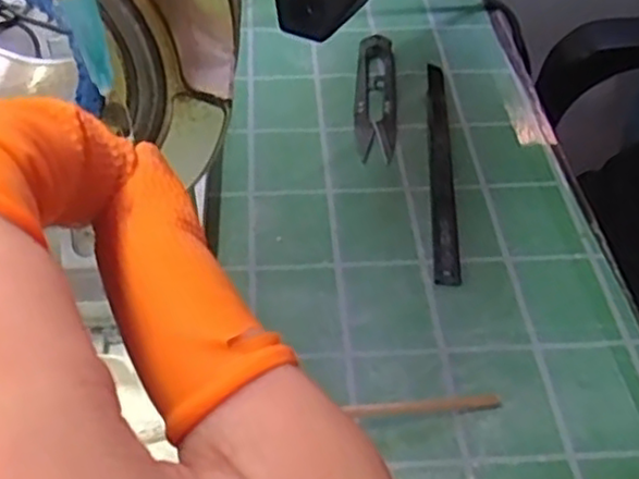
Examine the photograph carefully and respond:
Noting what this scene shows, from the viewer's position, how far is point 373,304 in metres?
0.32

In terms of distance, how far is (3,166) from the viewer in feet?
0.28

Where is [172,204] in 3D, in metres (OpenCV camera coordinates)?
(-0.024, -0.006, 0.121)

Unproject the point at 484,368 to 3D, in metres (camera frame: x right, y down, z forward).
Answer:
(0.066, 0.051, 0.294)

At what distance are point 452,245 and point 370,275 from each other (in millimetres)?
41

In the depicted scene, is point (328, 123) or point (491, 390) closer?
point (491, 390)

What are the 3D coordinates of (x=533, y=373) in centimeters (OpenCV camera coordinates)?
(8.5, 5.3, 29.3)

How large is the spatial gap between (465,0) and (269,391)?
0.43 meters

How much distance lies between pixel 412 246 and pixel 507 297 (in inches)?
1.90

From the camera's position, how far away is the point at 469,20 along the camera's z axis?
0.47m

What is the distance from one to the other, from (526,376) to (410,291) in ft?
0.20

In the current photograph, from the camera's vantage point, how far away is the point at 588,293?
0.32 meters

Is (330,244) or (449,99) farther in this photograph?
(449,99)

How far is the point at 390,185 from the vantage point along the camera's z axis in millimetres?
365

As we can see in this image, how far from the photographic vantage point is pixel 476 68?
1.427 feet

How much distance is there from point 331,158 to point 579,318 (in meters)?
0.14

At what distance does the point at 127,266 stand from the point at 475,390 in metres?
0.20

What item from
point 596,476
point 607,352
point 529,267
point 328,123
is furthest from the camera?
point 328,123

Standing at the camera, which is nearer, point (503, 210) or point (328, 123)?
point (503, 210)

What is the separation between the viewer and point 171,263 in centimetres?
11.2

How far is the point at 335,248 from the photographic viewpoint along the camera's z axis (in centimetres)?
33.7

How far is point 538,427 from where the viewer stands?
0.28m

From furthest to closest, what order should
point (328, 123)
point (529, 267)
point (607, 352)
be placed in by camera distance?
point (328, 123), point (529, 267), point (607, 352)
